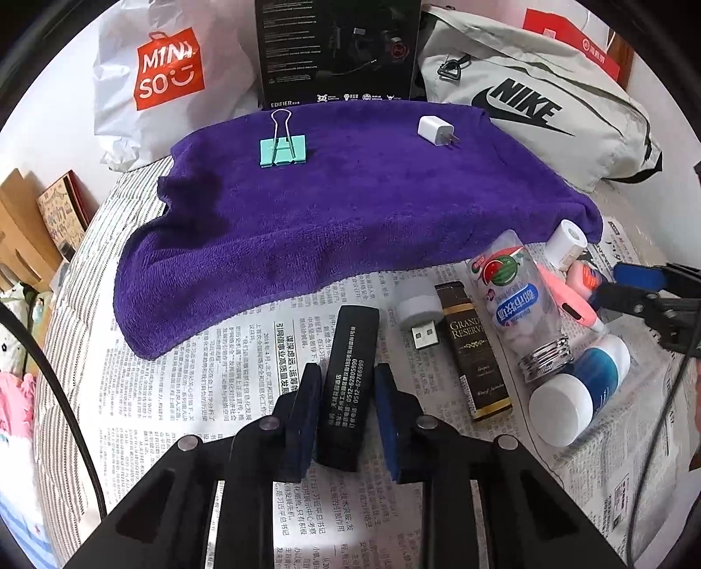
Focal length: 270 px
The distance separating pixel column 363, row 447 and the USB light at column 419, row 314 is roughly 2.6 in.
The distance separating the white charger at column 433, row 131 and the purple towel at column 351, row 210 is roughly 6.1 in.
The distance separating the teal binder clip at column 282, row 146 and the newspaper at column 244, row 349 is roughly 7.1 in.
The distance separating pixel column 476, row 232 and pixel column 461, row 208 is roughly 0.8 in.
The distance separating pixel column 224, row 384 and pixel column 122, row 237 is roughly 7.5 in.
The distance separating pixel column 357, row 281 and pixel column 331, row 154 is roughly 5.7 in.
